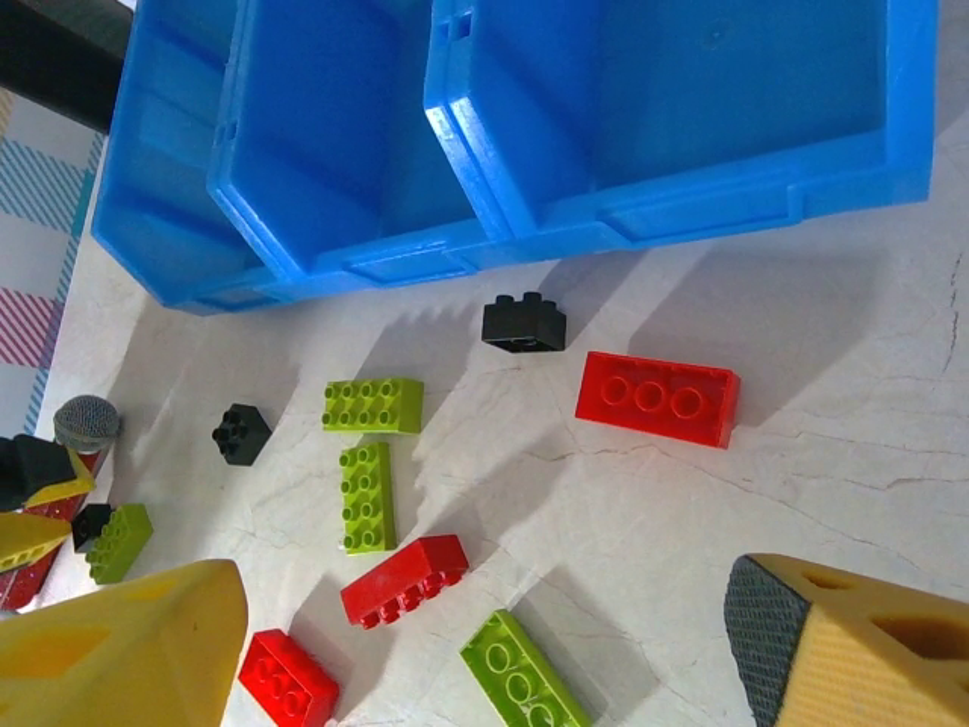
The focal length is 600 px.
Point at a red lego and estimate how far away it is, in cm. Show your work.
Location: (685, 402)
Opposite edges: (582, 383), (734, 410)
Size in the image = sqrt((734 - 582)^2 + (410 - 383)^2) = 154 px
Actual size: about 6.5 cm
Depth = focal length * actual size / size in the image = 600 * 6.5 / 154 = 25.3 cm
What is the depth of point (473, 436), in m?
0.329
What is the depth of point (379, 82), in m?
0.404
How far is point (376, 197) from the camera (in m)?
0.398
